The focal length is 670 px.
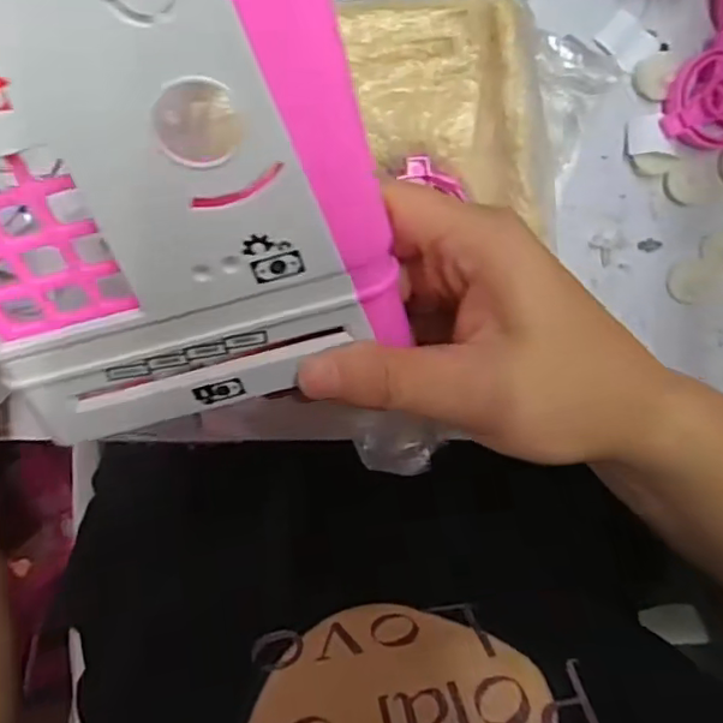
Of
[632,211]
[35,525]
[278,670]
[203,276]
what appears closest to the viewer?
[203,276]

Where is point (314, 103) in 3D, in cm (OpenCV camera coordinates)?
(-1.2, -6.7, 16.3)

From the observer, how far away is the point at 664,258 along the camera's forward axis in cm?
35.2

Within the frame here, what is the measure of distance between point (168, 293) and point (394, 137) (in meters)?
0.151

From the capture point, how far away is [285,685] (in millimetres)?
257

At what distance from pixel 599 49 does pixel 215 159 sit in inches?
9.64

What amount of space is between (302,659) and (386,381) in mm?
123

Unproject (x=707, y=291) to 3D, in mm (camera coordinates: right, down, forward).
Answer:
(181, -40, 359)

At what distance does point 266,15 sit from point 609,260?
254 millimetres

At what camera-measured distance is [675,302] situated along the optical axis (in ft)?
1.173

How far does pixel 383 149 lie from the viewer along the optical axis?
29.8cm

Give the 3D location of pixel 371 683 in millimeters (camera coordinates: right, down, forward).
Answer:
(3, 109, 254)

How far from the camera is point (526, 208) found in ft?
0.970

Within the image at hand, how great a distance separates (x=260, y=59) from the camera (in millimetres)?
151

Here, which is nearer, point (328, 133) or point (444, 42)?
point (328, 133)

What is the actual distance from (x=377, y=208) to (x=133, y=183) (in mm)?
69

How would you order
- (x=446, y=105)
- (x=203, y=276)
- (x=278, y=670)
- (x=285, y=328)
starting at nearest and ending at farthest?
(x=203, y=276)
(x=285, y=328)
(x=278, y=670)
(x=446, y=105)

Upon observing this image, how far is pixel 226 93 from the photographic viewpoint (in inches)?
6.06

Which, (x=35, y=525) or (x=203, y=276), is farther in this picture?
(x=35, y=525)

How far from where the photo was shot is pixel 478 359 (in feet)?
0.662

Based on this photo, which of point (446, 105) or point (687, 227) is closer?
point (446, 105)

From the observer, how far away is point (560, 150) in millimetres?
326

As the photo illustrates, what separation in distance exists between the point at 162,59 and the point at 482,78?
186mm
